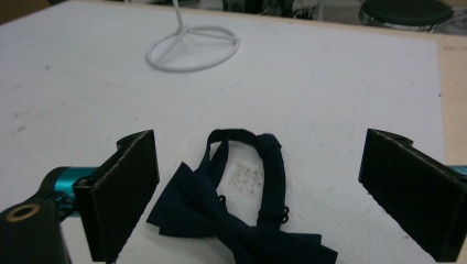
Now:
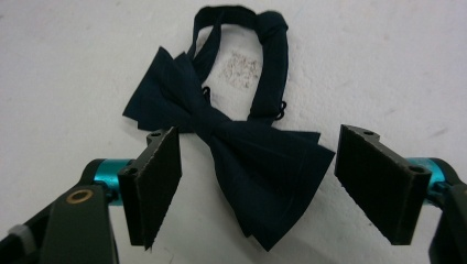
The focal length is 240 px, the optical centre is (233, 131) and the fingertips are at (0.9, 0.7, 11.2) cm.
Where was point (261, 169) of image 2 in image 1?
out of view
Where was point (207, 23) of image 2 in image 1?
[216, 140]
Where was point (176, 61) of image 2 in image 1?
[196, 174]
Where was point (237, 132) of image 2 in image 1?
[256, 237]
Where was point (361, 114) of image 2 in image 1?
[347, 215]
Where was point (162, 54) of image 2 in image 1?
[184, 168]
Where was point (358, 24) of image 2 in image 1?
[330, 142]
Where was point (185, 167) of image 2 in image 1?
out of view
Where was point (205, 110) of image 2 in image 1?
[226, 218]
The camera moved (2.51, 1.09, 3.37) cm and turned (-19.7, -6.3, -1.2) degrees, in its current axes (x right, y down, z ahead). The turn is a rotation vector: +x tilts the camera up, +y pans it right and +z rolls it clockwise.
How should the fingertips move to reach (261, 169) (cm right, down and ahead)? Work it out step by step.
Same point in image 1: out of view, so can't triangulate
Depth ≈ 9.9 cm
Right of the camera = (x - centre x) * depth / focal length = (261 - 233) * 9.9 / 240 = 1.2 cm
Down from the camera = (y - centre y) * depth / focal length = (169 - 131) * 9.9 / 240 = 1.6 cm
Offset = (right, down, depth) - fingertips = (1.2, 1.6, 9.9) - (0.9, 0.7, 11.2) = (0.3, 0.9, -1.3) cm
If I closed now, would that point be between the fingertips? yes
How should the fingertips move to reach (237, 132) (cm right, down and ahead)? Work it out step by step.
Same point in image 1: (256, 237)
Lens distortion: small
With the camera's turn undone = (256, 237) rotated by (19.7, 6.3, 1.2) degrees = (279, 150)
Parallax in x = 279 - 237 = 42 px
Pixels from centre = 279 - 233 = 46 px
Depth = (focal length * move right - pixels from centre * move ahead) / parallax = (240 * 2.51 - 46 * 3.37) / 42 = (602.4 - 155.02) / 42 = 447.38 / 42 = 10.7 cm
Right of the camera = (x - centre x) * depth / focal length = (237 - 233) * 10.7 / 240 = 0.2 cm
Down from the camera = (y - centre y) * depth / focal length = (132 - 131) * 10.7 / 240 = 0.0 cm
Offset = (right, down, depth) - fingertips = (0.2, 0.0, 10.7) - (0.9, 0.7, 11.2) = (-0.7, -0.7, -0.5) cm
If I closed now, would that point be between the fingertips? yes
